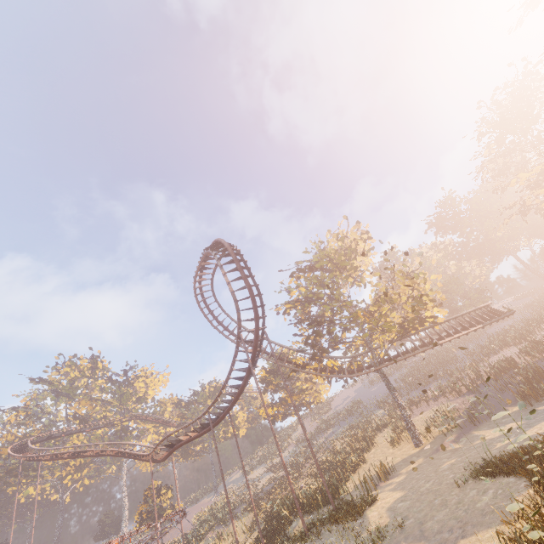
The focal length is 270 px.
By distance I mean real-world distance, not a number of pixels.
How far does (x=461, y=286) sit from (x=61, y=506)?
90481 mm

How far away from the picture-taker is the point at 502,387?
21.4 metres

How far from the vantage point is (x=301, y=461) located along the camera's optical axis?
3828 centimetres

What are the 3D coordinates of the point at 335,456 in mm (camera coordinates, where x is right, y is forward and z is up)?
(7625, 32750, -22260)

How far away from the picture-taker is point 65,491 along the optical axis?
67.1 meters

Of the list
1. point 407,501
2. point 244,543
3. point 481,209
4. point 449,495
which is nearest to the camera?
point 449,495

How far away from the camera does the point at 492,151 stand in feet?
123

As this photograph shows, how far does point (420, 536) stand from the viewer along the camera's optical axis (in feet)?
30.6

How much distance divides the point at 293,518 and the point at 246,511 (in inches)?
705

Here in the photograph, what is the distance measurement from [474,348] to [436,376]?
8.22 meters

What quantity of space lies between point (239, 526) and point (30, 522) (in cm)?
6880

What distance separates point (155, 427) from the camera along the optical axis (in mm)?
66750

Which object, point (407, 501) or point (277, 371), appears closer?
point (407, 501)

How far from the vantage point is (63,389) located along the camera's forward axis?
62.7 meters

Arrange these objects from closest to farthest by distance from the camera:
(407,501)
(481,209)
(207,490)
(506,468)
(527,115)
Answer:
(506,468)
(407,501)
(527,115)
(207,490)
(481,209)

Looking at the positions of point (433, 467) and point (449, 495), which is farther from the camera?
point (433, 467)

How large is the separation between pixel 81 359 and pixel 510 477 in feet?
267

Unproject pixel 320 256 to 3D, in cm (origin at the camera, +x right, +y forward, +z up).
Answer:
(479, 2712, 157)

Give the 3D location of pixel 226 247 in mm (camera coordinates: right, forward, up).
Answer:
(-3783, 22625, 2015)

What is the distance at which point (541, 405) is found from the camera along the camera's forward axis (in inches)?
683

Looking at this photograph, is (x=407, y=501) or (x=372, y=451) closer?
(x=407, y=501)

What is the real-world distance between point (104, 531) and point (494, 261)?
335 ft

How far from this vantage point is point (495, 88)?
115 ft
